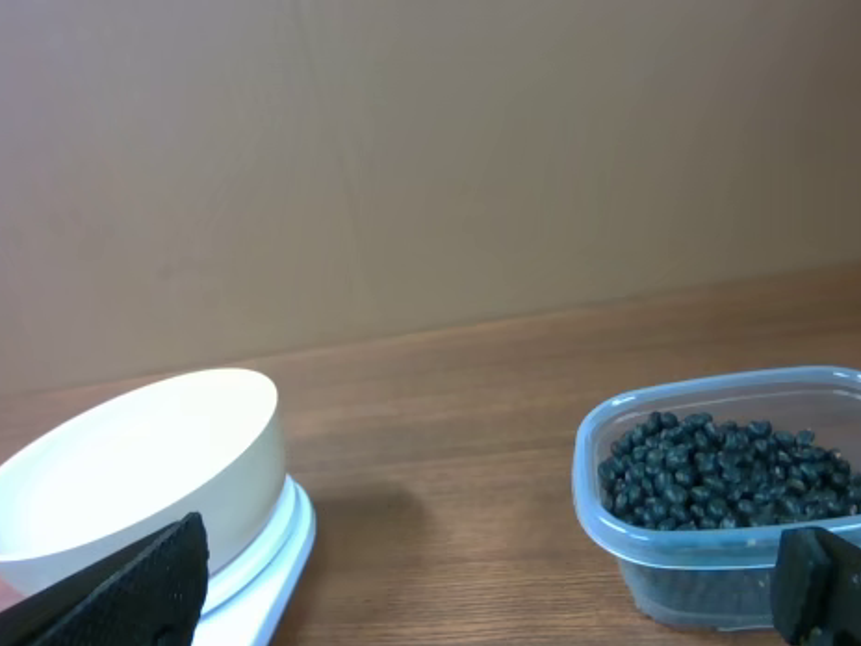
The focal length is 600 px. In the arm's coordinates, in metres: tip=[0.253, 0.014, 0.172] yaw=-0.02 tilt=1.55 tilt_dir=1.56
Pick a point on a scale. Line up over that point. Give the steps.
Scale: at (253, 583)
Going straight down, the gripper lands: below the image
Gap right in the image ≈ -0.172 m
Gap up in the image ≈ 0.162 m
Image right, in the arm's axes = (cos(yaw), sin(yaw)) = (cos(-0.02), sin(-0.02)) = (1.000, -0.020)
Image up, in the arm's axes = (-sin(yaw), cos(yaw)) = (0.020, 1.000)
Move = gap right × image right + gap up × image up = -0.172 × (1.000, -0.020) + 0.162 × (0.020, 1.000) = (-0.169, 0.165) m
Target = tip + move = (0.253, 0.014) + (-0.169, 0.165) = (0.084, 0.179) m
Distance to move = √((-0.169)² + 0.165²) = 0.236 m
Lined up before the move (within 0.02 m)? 0.236 ≥ 0.02, so no
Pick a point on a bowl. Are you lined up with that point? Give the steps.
Bowl: at (169, 453)
Going straight down, the gripper lands: below the image
Gap right in the image ≈ -0.257 m
Gap up in the image ≈ 0.256 m
Image right, in the arm's axes = (cos(yaw), sin(yaw)) = (cos(-0.02), sin(-0.02)) = (1.000, -0.020)
Image up, in the arm's axes = (-sin(yaw), cos(yaw)) = (0.020, 1.000)
Move = gap right × image right + gap up × image up = -0.257 × (1.000, -0.020) + 0.256 × (0.020, 1.000) = (-0.252, 0.261) m
Target = tip + move = (0.253, 0.014) + (-0.252, 0.261) = (0.001, 0.275) m
Distance to move = √((-0.252)² + 0.261²) = 0.363 m
Lined up (within 0.02 m)? 0.363 ≥ 0.02, so no
